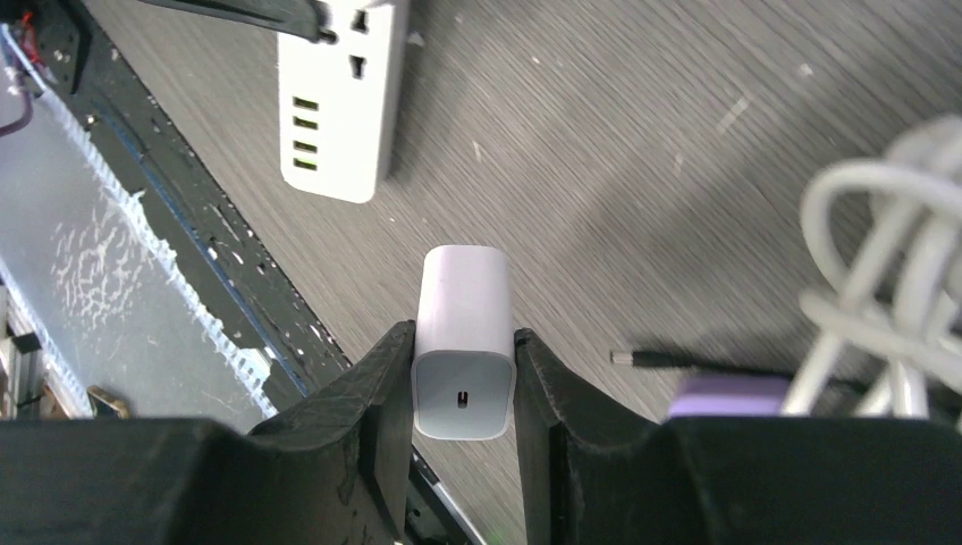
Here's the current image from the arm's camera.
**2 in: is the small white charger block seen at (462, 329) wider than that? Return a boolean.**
false

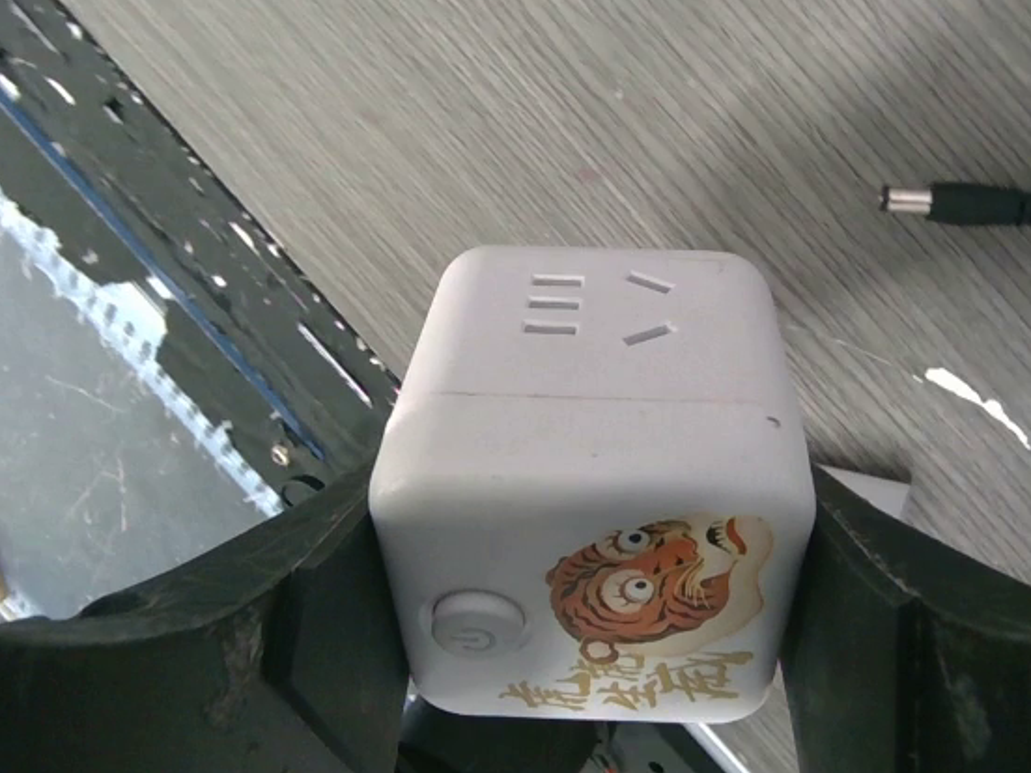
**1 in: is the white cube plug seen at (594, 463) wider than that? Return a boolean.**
true

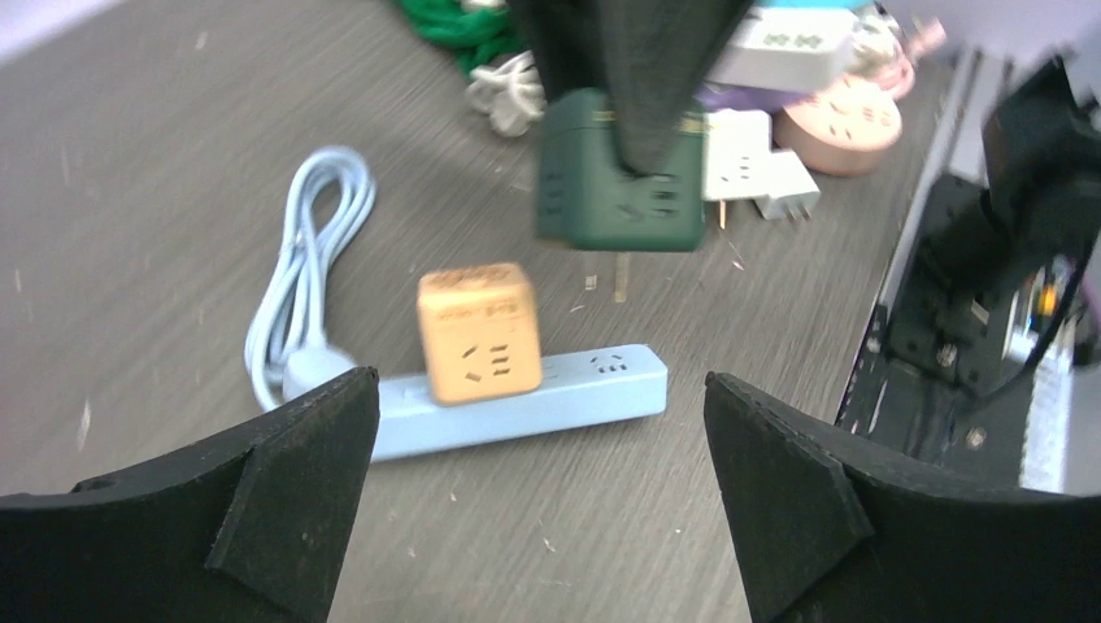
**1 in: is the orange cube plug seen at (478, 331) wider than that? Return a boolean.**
true

